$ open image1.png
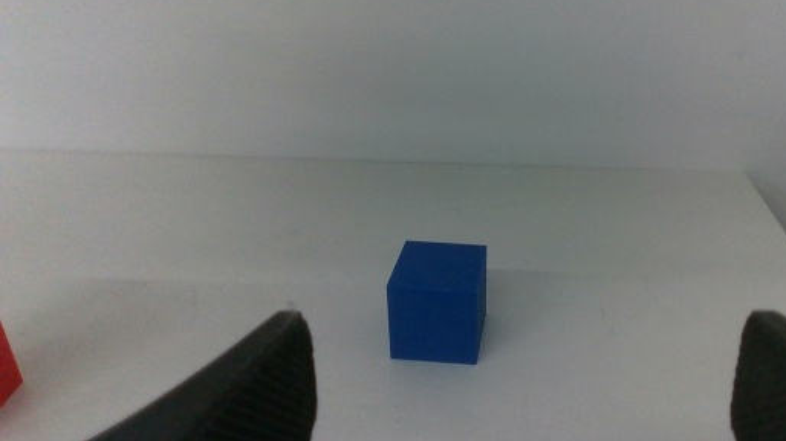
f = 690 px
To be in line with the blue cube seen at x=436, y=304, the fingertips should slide 3.4 centimeters left.
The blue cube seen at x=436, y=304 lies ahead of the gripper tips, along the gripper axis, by 23.0 centimeters.
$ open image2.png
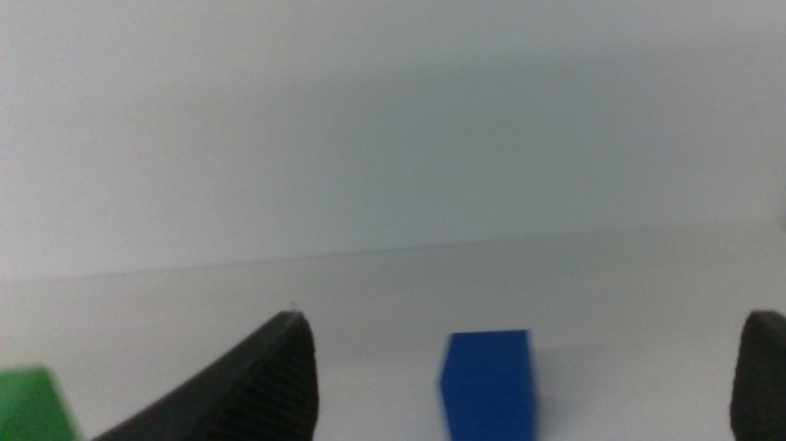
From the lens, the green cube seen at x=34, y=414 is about 34.0 centimeters away.
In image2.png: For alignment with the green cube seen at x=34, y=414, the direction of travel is left.
